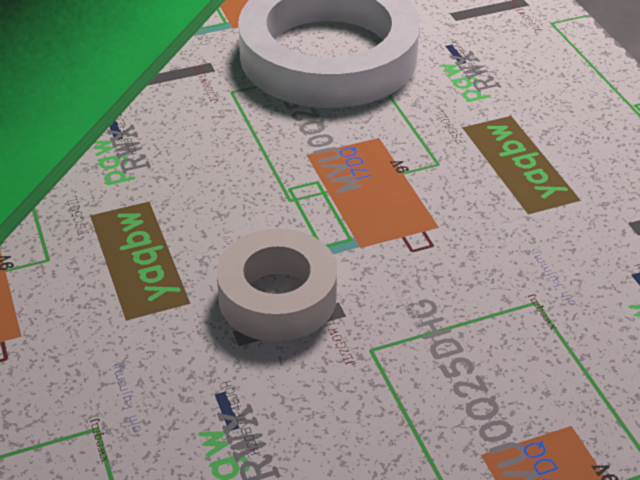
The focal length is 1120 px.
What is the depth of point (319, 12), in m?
0.717
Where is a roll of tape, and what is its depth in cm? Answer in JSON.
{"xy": [329, 73], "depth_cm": 63.9}
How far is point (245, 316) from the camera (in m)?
0.517
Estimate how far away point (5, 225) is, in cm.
56.9
